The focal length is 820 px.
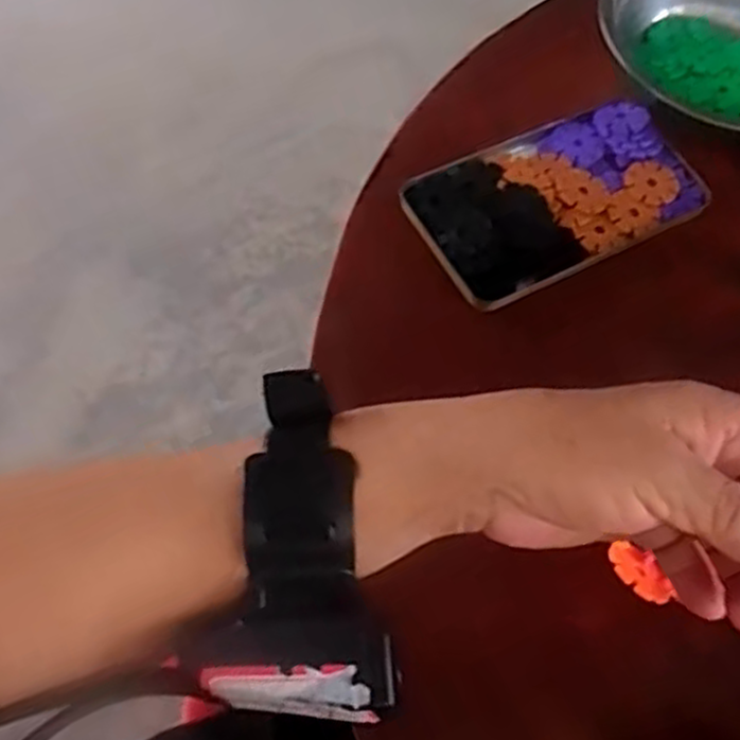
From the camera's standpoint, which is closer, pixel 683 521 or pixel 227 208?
pixel 683 521

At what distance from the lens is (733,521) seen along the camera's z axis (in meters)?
0.248

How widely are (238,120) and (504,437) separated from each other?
101.6 cm

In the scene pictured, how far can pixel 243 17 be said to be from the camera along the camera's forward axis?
1255mm

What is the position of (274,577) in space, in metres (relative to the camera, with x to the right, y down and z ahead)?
(-0.032, 0.069, 0.275)

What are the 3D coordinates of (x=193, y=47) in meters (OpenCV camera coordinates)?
(-0.256, -0.469, 1.240)

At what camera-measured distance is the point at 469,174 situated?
0.480 metres

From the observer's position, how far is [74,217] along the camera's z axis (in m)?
1.119

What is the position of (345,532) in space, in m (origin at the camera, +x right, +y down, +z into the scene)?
(-0.008, 0.053, 0.267)

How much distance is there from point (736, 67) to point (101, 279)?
815mm

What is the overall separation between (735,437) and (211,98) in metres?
1.076

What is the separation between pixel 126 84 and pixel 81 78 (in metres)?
0.063

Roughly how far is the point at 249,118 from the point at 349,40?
210 mm

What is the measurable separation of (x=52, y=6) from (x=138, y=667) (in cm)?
122.2

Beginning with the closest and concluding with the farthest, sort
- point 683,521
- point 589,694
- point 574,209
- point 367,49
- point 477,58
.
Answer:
point 683,521, point 589,694, point 574,209, point 477,58, point 367,49

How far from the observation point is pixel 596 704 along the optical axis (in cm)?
35.8

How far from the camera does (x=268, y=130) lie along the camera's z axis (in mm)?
1171

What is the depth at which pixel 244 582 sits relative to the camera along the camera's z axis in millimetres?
277

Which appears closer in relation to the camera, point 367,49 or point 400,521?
point 400,521

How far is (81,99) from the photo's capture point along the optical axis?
1197 millimetres

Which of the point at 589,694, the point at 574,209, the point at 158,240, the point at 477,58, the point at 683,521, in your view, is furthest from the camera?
the point at 158,240

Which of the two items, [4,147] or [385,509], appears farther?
[4,147]

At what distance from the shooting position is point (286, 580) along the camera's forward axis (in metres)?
0.274
